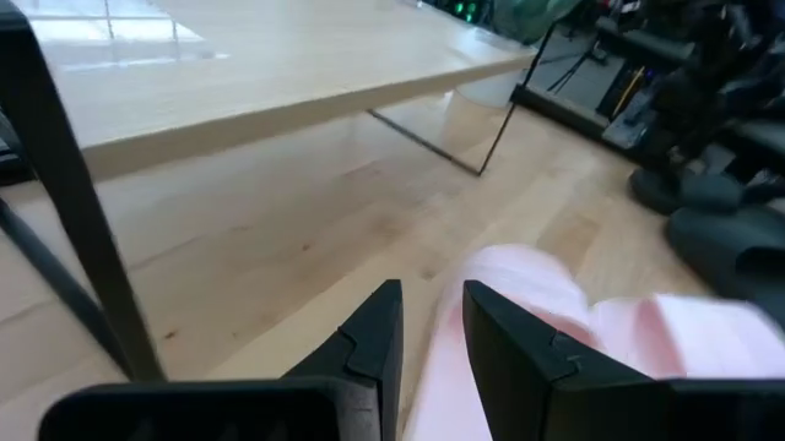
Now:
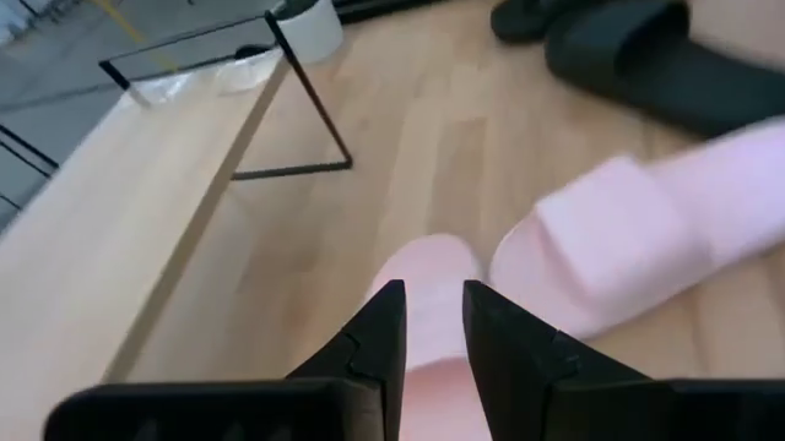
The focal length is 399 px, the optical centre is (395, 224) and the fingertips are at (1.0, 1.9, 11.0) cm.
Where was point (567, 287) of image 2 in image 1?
[662, 358]
